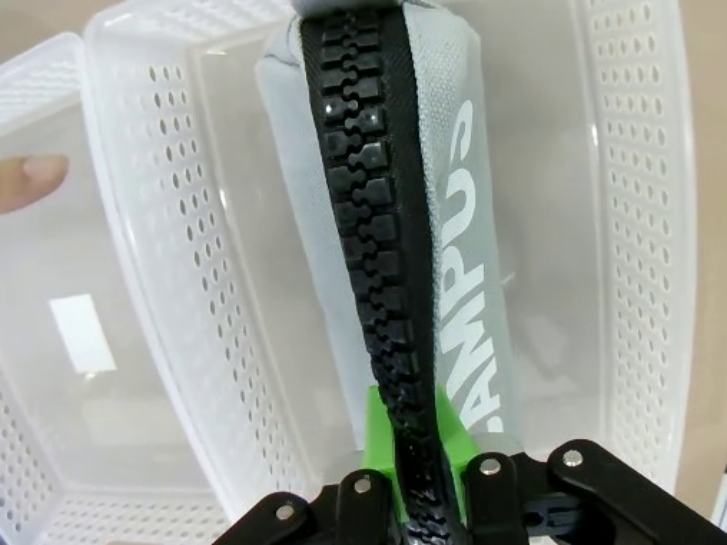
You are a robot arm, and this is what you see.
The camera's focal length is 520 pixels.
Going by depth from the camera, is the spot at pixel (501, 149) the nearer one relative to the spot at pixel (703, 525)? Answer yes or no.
No.
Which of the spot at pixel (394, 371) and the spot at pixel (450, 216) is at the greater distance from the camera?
The spot at pixel (450, 216).
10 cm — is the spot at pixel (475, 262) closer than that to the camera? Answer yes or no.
No.
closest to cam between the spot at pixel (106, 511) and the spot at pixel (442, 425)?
The spot at pixel (442, 425).
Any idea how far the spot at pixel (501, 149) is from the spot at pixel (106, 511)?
35.1 cm.
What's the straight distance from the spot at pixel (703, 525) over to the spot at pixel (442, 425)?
6.7 cm.
